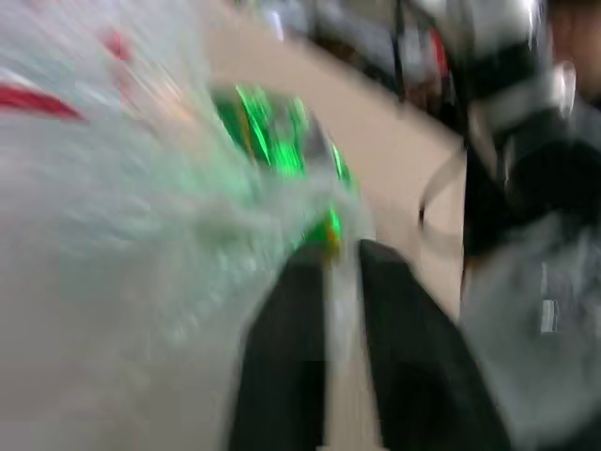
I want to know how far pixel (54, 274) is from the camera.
About 0.142 m.
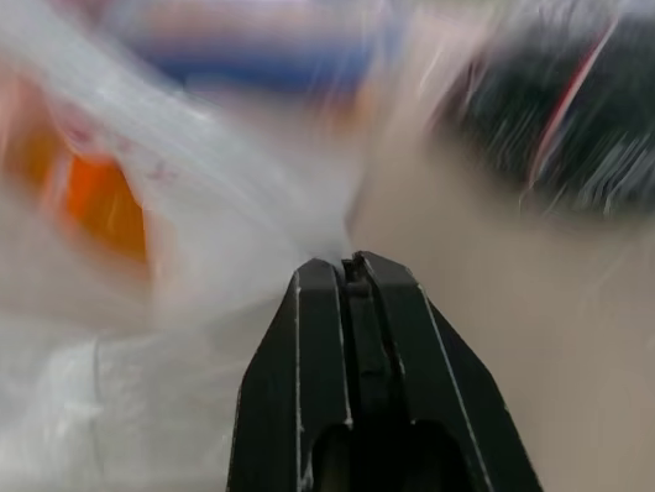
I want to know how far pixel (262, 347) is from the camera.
About 0.066 m.
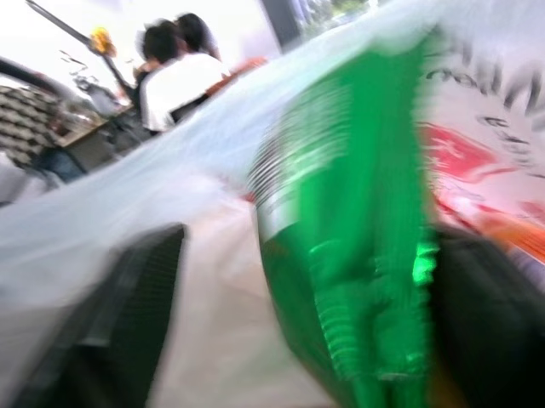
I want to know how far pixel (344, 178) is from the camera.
About 0.075 m.
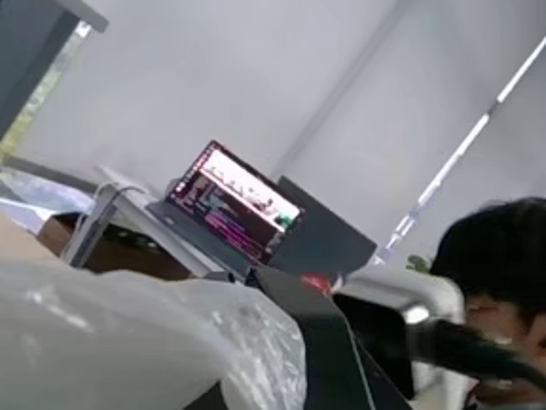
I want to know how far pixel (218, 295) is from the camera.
About 0.076 m.
